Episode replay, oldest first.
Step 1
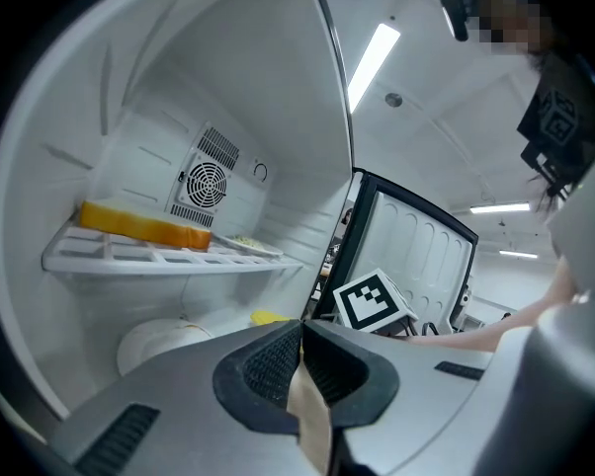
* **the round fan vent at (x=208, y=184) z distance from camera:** 0.24 metres.
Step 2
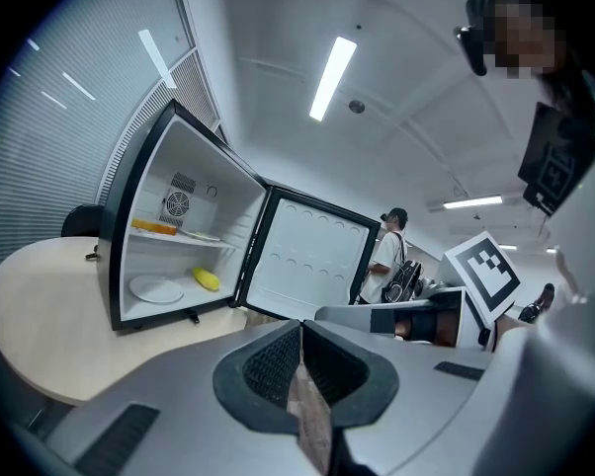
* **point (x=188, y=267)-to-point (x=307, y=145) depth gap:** 2.38 metres.
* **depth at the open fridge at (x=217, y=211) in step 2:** 0.58 metres.
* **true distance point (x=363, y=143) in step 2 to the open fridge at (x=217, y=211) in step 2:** 3.33 metres.
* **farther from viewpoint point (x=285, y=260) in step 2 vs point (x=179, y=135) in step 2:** Point (x=285, y=260) in step 2.
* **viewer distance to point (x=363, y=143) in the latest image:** 2.70 metres.
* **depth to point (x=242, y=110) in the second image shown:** 2.13 metres.
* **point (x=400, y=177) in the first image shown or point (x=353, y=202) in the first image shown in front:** Point (x=353, y=202) in the first image shown.
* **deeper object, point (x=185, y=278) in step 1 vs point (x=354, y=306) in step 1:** Point (x=185, y=278) in step 1.
